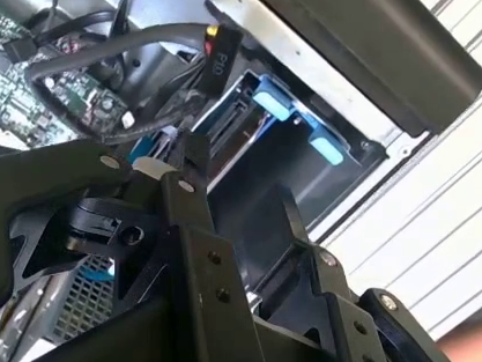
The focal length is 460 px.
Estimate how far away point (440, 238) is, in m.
0.406
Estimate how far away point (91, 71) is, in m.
0.318
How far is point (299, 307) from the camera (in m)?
0.112
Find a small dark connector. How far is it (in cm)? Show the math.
Location: (224, 45)
Edges: (207, 96), (230, 27)
Apparent size = sqrt((230 - 207)**2 + (96 - 27)**2) = 73 px
True size ~ 2.3 cm
Distance from the camera = focal length * true size / apparent size = 460 * 2.3 / 73 = 14.5 cm
